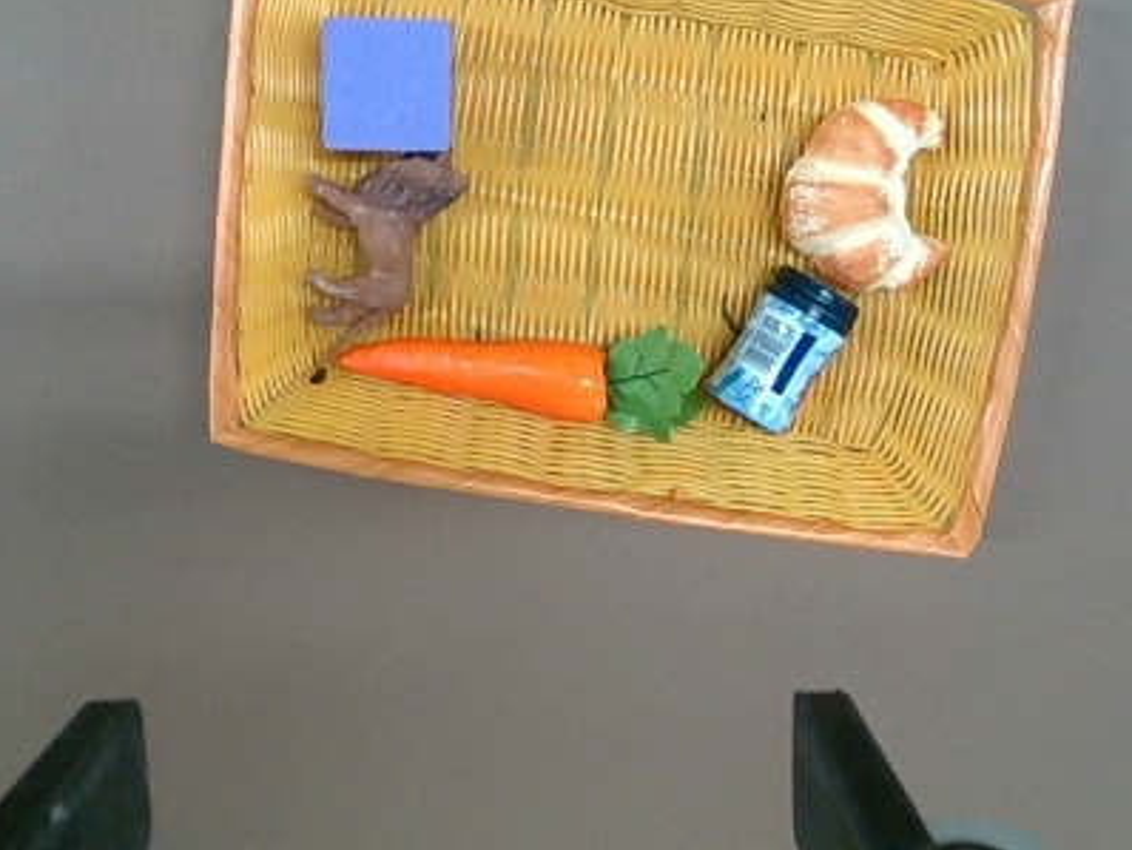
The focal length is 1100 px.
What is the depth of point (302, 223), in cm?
57.1
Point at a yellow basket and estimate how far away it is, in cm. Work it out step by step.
Location: (649, 63)
Edge pixels: (222, 151), (1032, 272)
Size in the image = sqrt((1032 - 222)^2 + (272 - 151)^2) = 819 px
True size ≈ 39.5 cm
Depth = focal length * true size / size in the image = 1100 * 39.5 / 819 = 53.1 cm
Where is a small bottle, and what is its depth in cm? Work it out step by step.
Location: (803, 322)
Edge pixels: (743, 414), (824, 287)
Size in the image = sqrt((824 - 743)^2 + (414 - 287)^2) = 151 px
True size ≈ 7.6 cm
Depth = focal length * true size / size in the image = 1100 * 7.6 / 151 = 55.4 cm
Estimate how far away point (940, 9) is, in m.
0.531
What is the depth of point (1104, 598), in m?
0.624
